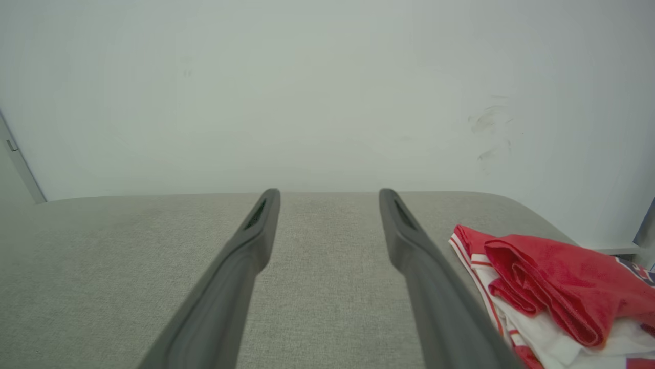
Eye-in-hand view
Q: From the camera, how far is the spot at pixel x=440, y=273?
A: Depth: 67 millimetres.
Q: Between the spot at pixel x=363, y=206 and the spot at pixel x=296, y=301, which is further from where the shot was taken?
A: Probably the spot at pixel x=363, y=206.
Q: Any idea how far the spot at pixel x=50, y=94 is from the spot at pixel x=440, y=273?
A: I get 1059 millimetres.
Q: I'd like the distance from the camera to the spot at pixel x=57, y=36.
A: I'd say 615 millimetres.
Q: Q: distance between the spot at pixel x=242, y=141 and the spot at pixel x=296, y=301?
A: Approximately 514 millimetres.
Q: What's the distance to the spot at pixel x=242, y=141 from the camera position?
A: It's about 674 millimetres away.
